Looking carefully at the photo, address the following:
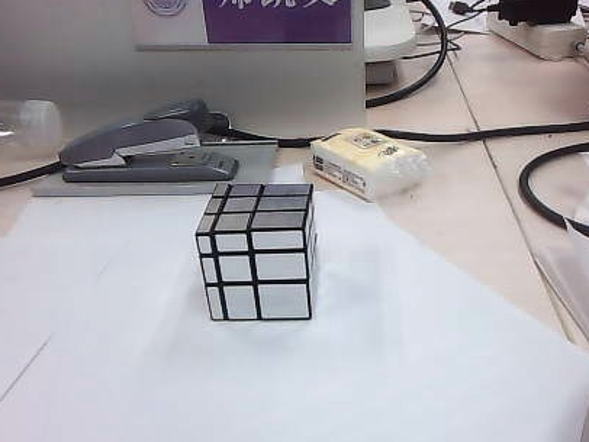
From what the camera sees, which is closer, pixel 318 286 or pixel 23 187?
pixel 318 286

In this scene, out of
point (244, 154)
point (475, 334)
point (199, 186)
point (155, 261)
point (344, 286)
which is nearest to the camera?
point (475, 334)

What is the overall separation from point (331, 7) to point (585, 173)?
0.784 ft

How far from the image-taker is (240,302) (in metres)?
0.36

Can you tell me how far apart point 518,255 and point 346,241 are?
110mm

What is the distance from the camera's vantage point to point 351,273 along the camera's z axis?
40.0cm

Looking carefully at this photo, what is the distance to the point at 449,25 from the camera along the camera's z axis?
2.954 feet

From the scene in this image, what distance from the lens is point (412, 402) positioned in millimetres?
302

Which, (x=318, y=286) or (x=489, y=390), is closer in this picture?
(x=489, y=390)

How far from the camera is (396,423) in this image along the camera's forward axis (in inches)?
11.45

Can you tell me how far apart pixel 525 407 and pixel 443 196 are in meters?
0.22

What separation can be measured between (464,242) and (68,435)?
25.8 cm

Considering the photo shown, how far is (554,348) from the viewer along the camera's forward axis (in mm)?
326

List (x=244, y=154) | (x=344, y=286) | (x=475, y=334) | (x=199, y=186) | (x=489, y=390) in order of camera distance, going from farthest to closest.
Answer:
(x=244, y=154), (x=199, y=186), (x=344, y=286), (x=475, y=334), (x=489, y=390)

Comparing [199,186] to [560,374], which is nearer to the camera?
[560,374]

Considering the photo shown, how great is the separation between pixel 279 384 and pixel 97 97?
37.3 centimetres

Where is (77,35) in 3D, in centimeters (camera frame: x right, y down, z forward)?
(-17.9, -15.4, 57.1)

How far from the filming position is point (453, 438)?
0.922 ft

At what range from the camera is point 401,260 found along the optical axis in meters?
0.41

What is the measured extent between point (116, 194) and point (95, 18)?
6.09 inches

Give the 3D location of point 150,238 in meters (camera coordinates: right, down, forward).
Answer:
(-0.098, 0.012, 0.458)

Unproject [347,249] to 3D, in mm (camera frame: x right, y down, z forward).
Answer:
(34, 19, 425)

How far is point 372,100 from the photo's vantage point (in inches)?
26.01
